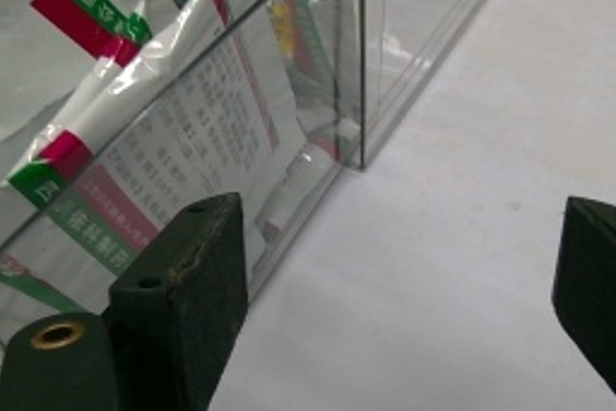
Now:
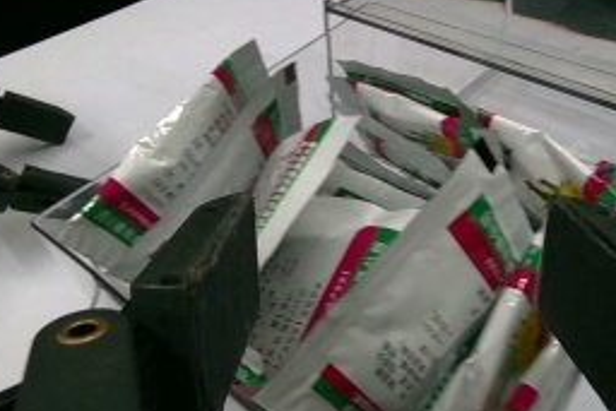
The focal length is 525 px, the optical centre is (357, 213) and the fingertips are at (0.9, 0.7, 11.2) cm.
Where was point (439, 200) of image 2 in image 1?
out of view
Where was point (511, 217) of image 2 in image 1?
out of view
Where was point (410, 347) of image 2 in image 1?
[16, 144]
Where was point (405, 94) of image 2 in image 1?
out of view
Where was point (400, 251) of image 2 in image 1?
out of view
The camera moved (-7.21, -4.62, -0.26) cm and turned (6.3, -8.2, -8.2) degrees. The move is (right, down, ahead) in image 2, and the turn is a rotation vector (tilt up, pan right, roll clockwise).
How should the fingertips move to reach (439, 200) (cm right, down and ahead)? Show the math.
In image 1: out of view, so can't triangulate
Depth ≈ 13.0 cm
Right of the camera = (x − centre x) × depth ÷ focal length = (439 − 357) × 13.0 ÷ 525 = 2.0 cm
Down from the camera = (y − centre y) × depth ÷ focal length = (200 − 213) × 13.0 ÷ 525 = -0.3 cm
From the fingertips = (right, down, depth) − fingertips = (2.0, -0.3, 13.0) − (0.9, 0.7, 11.2) = (1.1, -1.0, 1.8) cm
Would closing now pinch that exact spot? no
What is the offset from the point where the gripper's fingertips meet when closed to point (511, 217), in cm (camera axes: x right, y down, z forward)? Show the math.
In image 1: out of view, so can't triangulate
Depth ≈ 14.6 cm
Right of the camera = (x − centre x) × depth ÷ focal length = (511 − 357) × 14.6 ÷ 525 = 4.3 cm
Down from the camera = (y − centre y) × depth ÷ focal length = (217 − 213) × 14.6 ÷ 525 = 0.1 cm
From the fingertips = (right, down, depth) − fingertips = (4.3, 0.1, 14.6) − (0.9, 0.7, 11.2) = (3.4, -0.6, 3.4) cm
Would closing now pinch that exact spot? no
